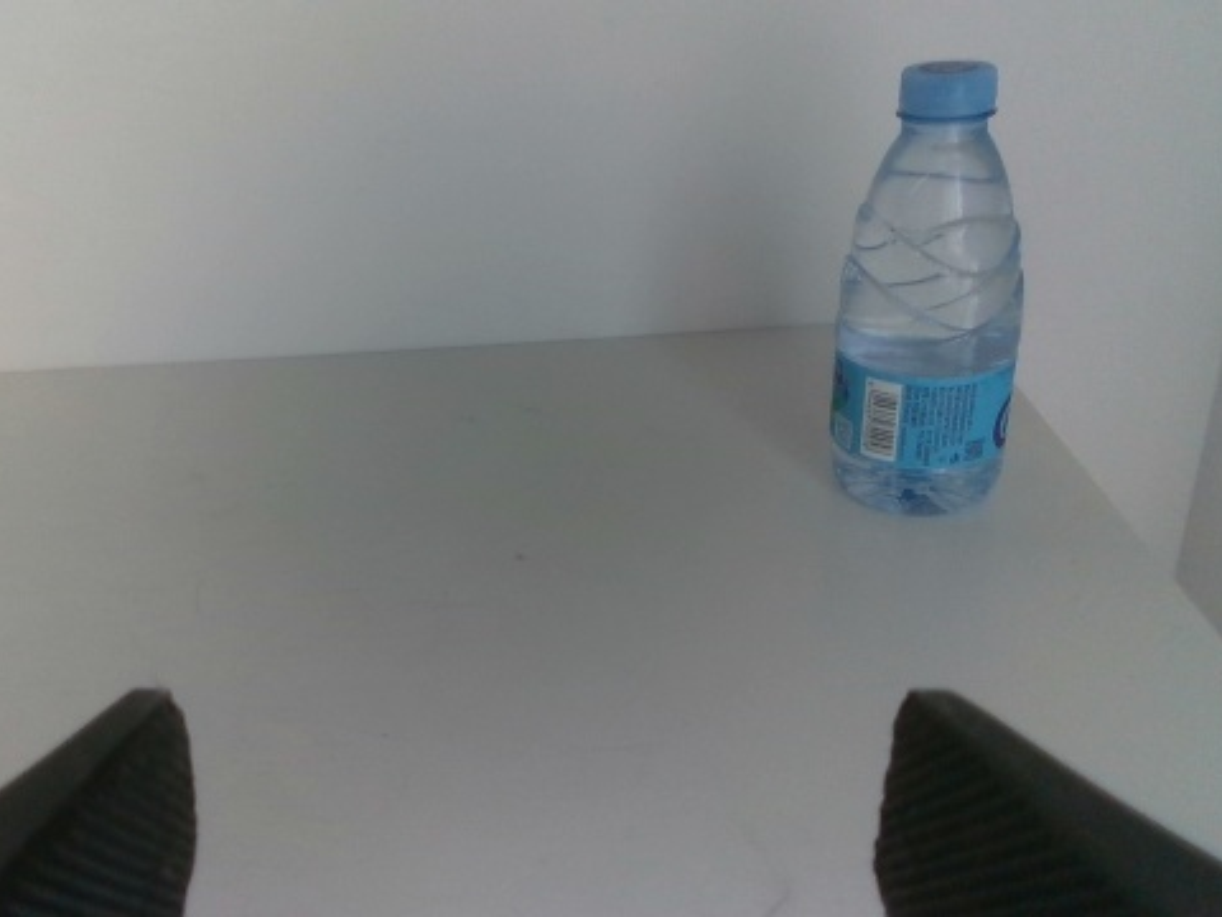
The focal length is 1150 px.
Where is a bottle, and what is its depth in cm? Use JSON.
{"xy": [930, 309], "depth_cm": 40.5}
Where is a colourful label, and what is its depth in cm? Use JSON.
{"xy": [915, 421], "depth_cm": 41.8}
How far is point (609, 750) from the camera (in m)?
0.349
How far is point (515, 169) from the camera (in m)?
0.595
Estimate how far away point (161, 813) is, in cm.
10.8
